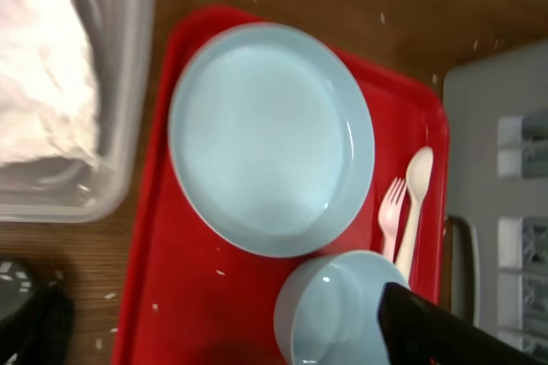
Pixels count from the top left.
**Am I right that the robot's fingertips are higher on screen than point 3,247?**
No.

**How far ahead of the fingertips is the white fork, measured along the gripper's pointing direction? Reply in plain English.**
0.208 meters forward.

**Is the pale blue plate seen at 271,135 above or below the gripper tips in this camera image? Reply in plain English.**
The pale blue plate seen at 271,135 appears above the gripper tips in the camera image.

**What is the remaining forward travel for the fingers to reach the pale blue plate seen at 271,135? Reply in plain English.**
The pale blue plate seen at 271,135: 0.197 meters.

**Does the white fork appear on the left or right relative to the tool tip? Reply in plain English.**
That's right.

